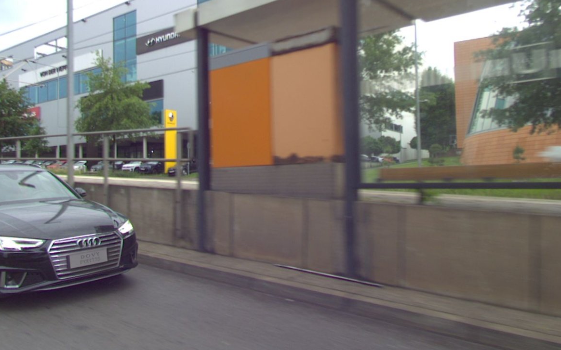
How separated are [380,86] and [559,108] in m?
23.1

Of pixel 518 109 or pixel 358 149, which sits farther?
pixel 518 109

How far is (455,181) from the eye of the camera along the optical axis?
4692 mm

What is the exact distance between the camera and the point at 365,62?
5169 millimetres

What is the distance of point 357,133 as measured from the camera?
527cm

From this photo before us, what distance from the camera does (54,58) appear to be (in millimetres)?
68071

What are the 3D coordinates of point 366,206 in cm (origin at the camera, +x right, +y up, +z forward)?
(92, -33, 525)

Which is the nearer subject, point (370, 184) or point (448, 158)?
point (448, 158)

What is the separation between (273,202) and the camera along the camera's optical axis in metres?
6.02

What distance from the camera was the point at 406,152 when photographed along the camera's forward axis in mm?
4942

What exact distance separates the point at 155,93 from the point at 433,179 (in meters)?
53.2

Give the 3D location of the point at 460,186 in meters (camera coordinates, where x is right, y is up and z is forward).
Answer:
(1.67, -0.10, 4.61)

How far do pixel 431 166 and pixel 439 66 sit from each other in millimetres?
959

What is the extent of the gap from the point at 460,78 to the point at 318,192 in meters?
1.95

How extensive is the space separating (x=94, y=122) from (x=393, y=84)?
3998cm

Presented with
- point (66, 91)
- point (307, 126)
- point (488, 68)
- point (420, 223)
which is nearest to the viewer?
point (488, 68)

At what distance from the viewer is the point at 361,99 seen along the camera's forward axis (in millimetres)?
5168

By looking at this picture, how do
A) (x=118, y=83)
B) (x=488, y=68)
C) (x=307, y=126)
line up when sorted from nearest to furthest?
(x=488, y=68)
(x=307, y=126)
(x=118, y=83)

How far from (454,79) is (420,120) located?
50 centimetres

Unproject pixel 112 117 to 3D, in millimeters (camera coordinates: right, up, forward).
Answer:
(-15162, 5018, 42379)

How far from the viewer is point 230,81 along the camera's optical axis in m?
6.43

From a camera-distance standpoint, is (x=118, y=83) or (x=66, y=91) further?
(x=118, y=83)

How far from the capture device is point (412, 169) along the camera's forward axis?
197 inches
